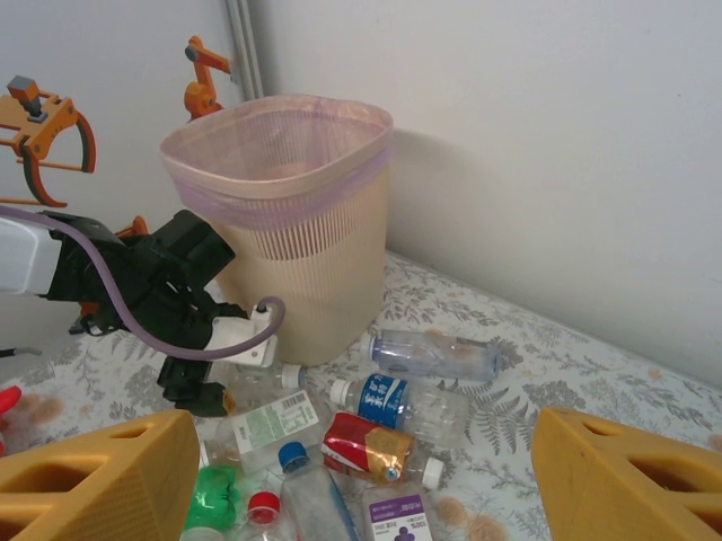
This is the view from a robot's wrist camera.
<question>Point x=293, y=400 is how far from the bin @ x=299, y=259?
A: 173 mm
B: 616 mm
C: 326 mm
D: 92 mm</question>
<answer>A</answer>
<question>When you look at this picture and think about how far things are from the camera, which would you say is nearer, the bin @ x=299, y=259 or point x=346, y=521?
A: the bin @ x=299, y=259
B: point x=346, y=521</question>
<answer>B</answer>
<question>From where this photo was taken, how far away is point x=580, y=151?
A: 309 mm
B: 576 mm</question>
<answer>B</answer>
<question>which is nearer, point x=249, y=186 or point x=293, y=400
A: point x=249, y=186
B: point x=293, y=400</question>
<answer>A</answer>
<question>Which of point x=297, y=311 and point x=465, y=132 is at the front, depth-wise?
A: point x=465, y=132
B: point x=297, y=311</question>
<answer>B</answer>
